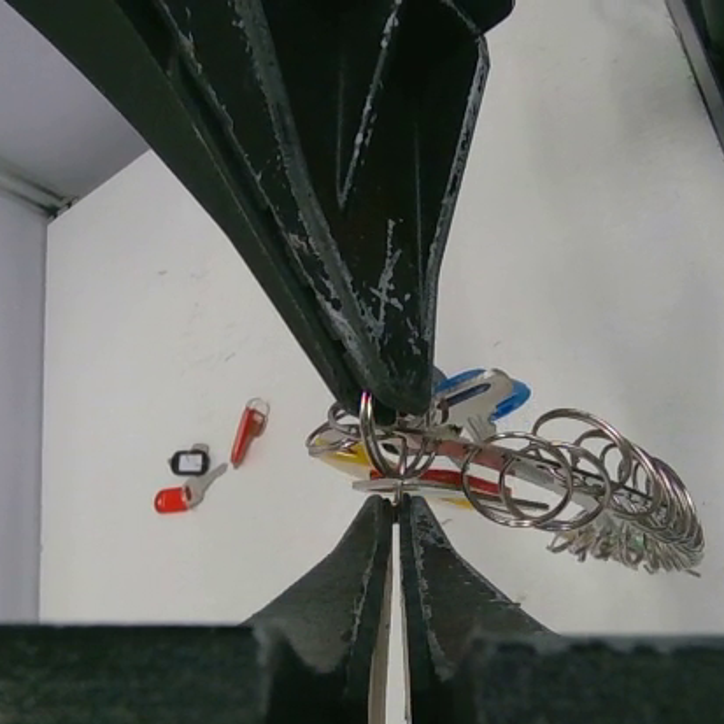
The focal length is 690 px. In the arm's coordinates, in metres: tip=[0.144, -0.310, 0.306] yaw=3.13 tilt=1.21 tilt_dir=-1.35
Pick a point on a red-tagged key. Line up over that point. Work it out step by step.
Red-tagged key: at (253, 421)
Where the gripper would land: (678, 577)
Error right in the picture ≈ -0.322 m
Error up in the picture ≈ 0.136 m
Picture right, in the arm's axes = (cos(yaw), sin(yaw)) = (cos(3.13), sin(3.13)) = (-1.000, 0.012)
Picture up, in the arm's axes = (-sin(yaw), cos(yaw)) = (-0.012, -1.000)
Move = error right * picture right + error up * picture up = -0.322 * (-1.000, 0.012) + 0.136 * (-0.012, -1.000) = (0.320, -0.140) m
Goal = tip + move = (0.144, -0.310) + (0.320, -0.140) = (0.464, -0.450) m
Length of the move = sqrt(0.320^2 + (-0.140)^2) = 0.349 m
Lined up before the move (within 0.02 m)? 0.349 >= 0.02, so no
